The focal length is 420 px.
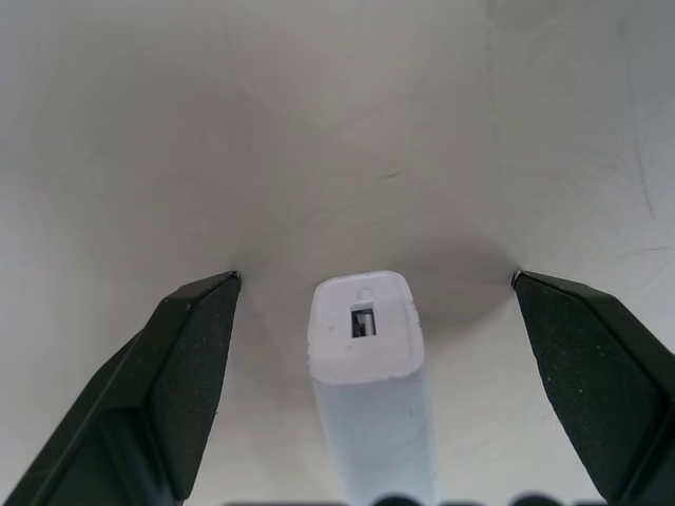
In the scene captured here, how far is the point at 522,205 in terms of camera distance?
0.306 feet

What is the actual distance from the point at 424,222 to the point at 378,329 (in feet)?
0.09

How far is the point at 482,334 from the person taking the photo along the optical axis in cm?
10.6

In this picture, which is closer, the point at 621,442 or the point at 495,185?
the point at 621,442

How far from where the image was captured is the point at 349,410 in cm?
8.1

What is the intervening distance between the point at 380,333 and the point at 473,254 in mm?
32

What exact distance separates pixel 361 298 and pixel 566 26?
0.218ft

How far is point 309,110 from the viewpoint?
83mm

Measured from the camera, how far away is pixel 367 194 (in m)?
0.09

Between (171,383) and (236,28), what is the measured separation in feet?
0.21

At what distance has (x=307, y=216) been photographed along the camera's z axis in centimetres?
9.4

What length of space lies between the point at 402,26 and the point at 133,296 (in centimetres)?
8.6

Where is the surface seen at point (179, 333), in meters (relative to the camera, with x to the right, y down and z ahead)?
(-0.026, 0.013, 0.068)

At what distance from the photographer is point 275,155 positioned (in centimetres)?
8.7

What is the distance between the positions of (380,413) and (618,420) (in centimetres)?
4.0

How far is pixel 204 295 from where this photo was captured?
79 mm

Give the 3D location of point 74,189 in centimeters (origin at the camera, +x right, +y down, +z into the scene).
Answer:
(-5.8, -1.5, 9.1)

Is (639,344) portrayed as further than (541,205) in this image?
No

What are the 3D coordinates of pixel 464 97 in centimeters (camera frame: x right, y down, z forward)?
(2.5, -3.2, 8.2)

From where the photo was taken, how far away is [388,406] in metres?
0.08
